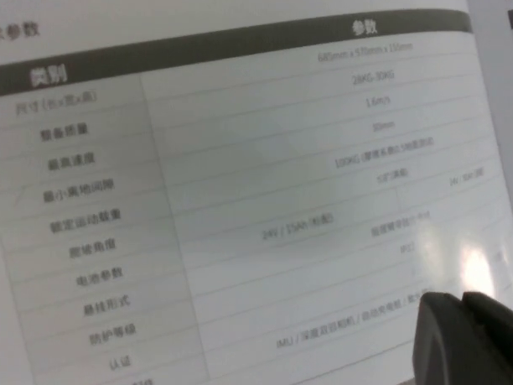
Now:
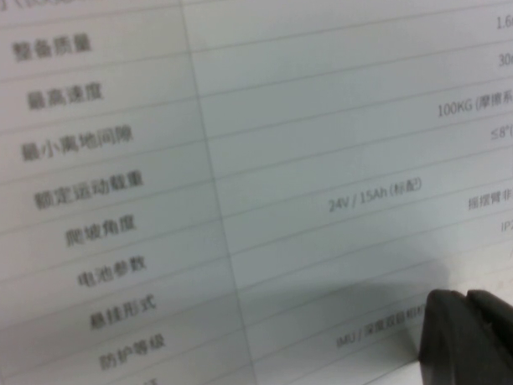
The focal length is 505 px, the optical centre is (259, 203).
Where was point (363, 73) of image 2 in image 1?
[264, 143]
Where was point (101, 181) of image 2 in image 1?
[93, 215]
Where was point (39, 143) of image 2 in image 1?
[54, 191]
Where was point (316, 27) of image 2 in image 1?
[231, 116]
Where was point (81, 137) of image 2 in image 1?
[81, 187]
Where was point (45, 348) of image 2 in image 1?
[54, 322]
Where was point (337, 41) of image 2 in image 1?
[245, 124]
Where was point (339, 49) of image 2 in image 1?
[247, 129]
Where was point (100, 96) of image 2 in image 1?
[93, 161]
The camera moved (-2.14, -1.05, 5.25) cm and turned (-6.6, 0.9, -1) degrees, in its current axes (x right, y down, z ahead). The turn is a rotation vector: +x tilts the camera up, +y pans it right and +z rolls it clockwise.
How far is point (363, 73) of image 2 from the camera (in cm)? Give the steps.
Match in image 1: (264, 143)
Lens distortion: small
Corrected for the turn = (264, 143) rotated by (6.6, -0.9, 1) degrees = (258, 83)
Disparity in x = 258 - 363 = -105 px
Pixels from centre = 258 - 259 = -1 px
Depth = (focal length * move right - pixels from centre * move ahead) / disparity = (505 * (-2.14) - (-1) * 5.25) / (-105) = (-1080.7 - (-5.25)) / (-105) = -1075.45 / (-105) = 10.2 cm
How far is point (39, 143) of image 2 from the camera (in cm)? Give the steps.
Match in image 1: (54, 191)
Lens distortion: small
Corrected for the turn = (54, 191) rotated by (6.6, -0.9, 1) degrees = (43, 128)
Disparity in y = 128 - 143 = -15 px
Pixels from centre = 128 - 203 = -75 px
Depth = (focal length * move down - pixels from centre * move ahead) / disparity = (505 * (-1.05) - (-75) * 5.25) / (-15) = (-530.25 - (-393.75)) / (-15) = -136.5 / (-15) = 9.1 cm
